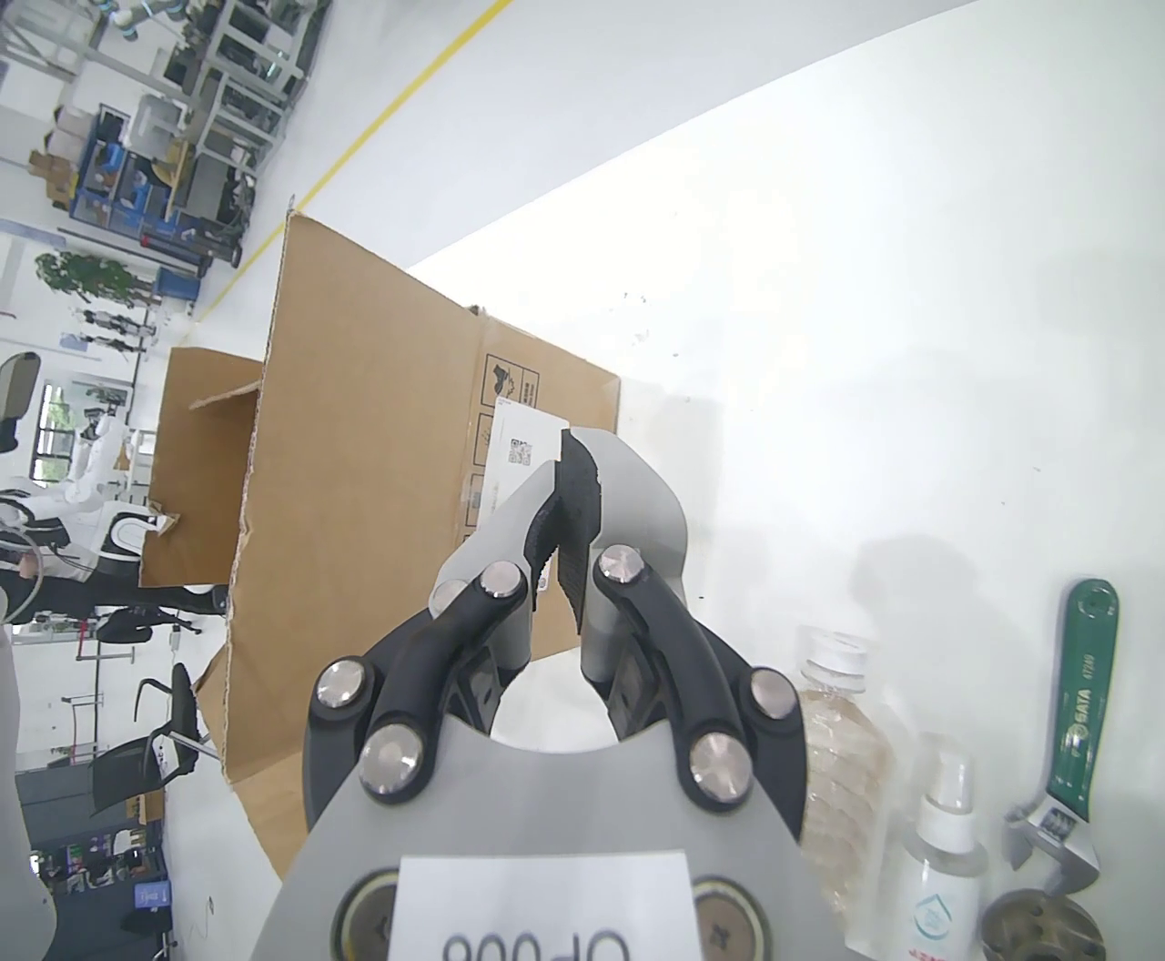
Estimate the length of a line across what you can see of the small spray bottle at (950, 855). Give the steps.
True size ≈ 3.8 cm
Edges: (904, 848), (986, 861)
Size in the image = √((986 − 904)² + (861 − 848)²) = 83 px
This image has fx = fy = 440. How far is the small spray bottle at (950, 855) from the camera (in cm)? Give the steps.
Distance = focal length × true size ÷ size in the image = 440 × 3.8 ÷ 83 = 20.1 cm
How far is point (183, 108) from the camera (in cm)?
398.9
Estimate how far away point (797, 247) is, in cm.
30.0
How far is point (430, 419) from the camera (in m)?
0.23
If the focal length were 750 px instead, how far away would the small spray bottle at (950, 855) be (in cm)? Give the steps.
Distance = focal length × true size ÷ size in the image = 750 × 3.8 ÷ 83 = 34.3 cm
